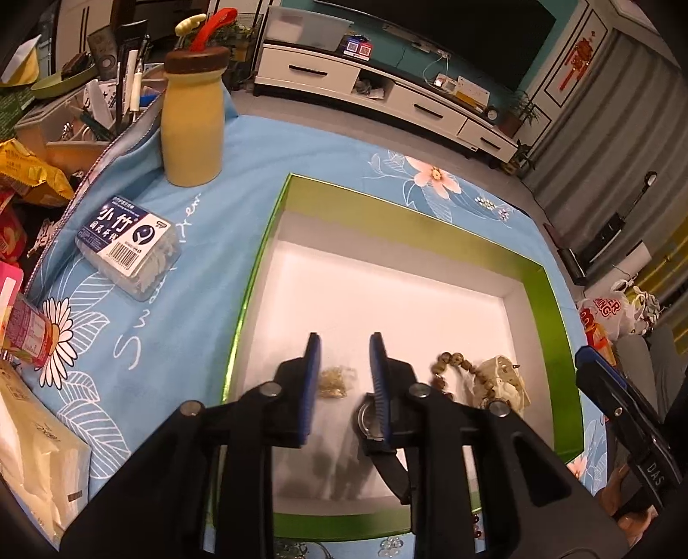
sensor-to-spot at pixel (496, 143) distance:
167.5 centimeters
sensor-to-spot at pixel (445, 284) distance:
26.3 centimeters
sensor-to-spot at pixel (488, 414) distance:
6.3 centimeters
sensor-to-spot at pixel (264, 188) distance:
25.7 centimeters
